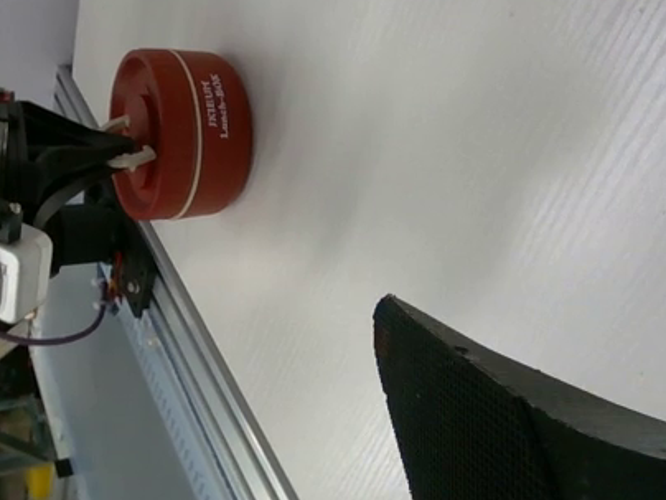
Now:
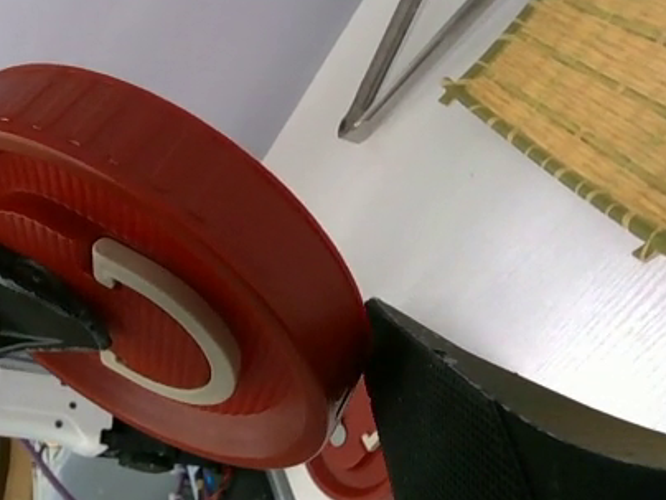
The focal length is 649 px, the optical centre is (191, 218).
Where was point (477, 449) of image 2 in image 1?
on the gripper
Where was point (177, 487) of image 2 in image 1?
[102, 296]
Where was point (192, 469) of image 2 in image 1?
[104, 273]
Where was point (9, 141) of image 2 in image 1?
moved
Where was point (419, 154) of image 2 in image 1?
out of view
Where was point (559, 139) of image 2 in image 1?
out of view
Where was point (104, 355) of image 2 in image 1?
moved
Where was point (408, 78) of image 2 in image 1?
out of view
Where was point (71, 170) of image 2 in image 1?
moved
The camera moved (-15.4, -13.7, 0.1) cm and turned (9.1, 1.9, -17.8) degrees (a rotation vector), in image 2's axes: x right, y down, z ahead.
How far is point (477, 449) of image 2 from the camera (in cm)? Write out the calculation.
Match in image 1: it moves with the camera, so can't triangulate
Depth by eye ≈ 8.8 cm
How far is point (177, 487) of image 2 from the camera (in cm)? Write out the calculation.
Match in image 1: (102, 296)
Lens distortion: small
Corrected for the turn = (102, 296) rotated by (-9.1, -1.9, 17.8) degrees = (41, 367)
Disparity in x = 41 − 177 = -136 px
Pixels from centre = 41 − 191 = -150 px
Depth = (focal length × move right − pixels from centre × move ahead) / disparity = (649 × (-15.4) − (-150) × 0.1) / (-136) = (-9994.6 − (-15)) / (-136) = -9979.6 / (-136) = 73.4 cm
